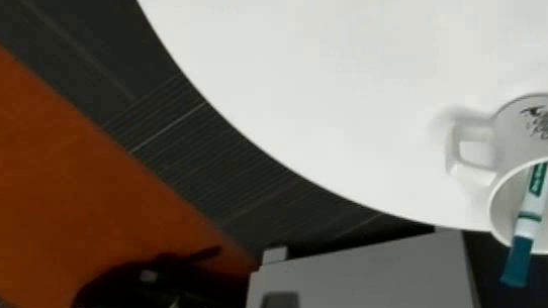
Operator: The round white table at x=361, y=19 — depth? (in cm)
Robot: 52.6 cm
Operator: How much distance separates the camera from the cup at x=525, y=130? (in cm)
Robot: 50.9 cm
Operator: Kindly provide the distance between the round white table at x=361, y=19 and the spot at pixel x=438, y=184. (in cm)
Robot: 16.7 cm
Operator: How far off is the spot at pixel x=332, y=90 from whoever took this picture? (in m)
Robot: 0.566 m
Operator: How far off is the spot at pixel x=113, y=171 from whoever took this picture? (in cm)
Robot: 163.6 cm
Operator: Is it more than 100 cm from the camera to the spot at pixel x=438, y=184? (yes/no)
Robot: No
